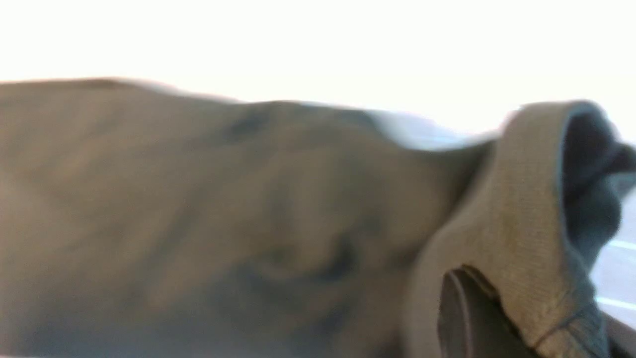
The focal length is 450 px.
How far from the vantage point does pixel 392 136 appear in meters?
0.318

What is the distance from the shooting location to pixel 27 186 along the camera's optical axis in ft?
1.133

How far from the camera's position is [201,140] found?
1.123 ft

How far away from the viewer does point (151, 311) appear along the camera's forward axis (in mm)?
286

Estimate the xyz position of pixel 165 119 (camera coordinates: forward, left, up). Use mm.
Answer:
(353, 126, 53)

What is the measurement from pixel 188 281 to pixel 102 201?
100 mm

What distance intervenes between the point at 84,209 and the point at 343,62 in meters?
0.217

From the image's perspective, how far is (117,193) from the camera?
33.5cm

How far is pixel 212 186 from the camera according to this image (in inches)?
12.91

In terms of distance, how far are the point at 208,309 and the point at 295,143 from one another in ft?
0.421

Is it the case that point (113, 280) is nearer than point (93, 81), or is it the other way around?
point (113, 280)

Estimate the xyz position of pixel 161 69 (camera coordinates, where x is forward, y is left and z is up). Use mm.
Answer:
(351, 129, 91)

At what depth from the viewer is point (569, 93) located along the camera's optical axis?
11.52 inches

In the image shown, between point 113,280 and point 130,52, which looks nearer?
point 113,280

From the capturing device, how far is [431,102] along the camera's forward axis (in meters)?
0.311

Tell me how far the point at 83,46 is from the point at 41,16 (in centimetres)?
4.7
